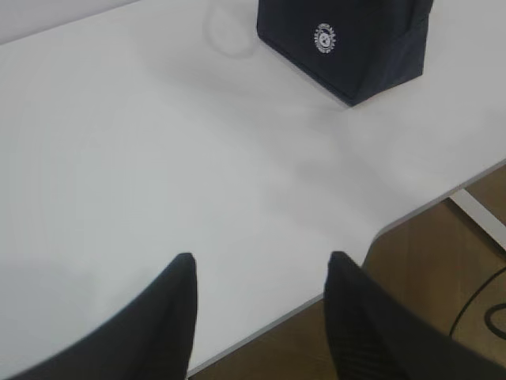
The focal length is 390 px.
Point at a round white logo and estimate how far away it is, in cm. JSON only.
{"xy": [326, 39], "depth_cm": 43.9}
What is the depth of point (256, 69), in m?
0.544
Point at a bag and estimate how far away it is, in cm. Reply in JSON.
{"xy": [360, 47], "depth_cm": 40.4}
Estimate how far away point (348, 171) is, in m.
0.419
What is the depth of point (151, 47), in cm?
59.1
